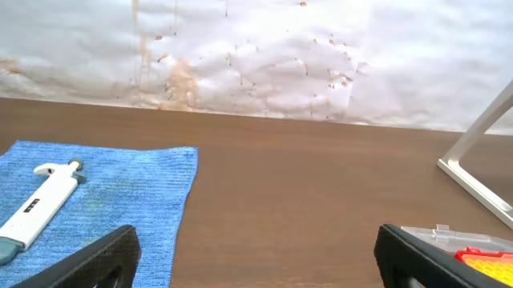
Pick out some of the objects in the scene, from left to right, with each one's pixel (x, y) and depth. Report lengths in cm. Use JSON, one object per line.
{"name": "white pipette", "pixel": [19, 232], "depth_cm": 26.3}
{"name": "blue cloth", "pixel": [147, 190], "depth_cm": 35.3}
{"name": "clear plastic case", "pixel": [442, 237], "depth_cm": 32.4}
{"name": "white metal stand", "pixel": [450, 163], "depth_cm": 47.8}
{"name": "red and yellow box", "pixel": [498, 266], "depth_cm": 23.2}

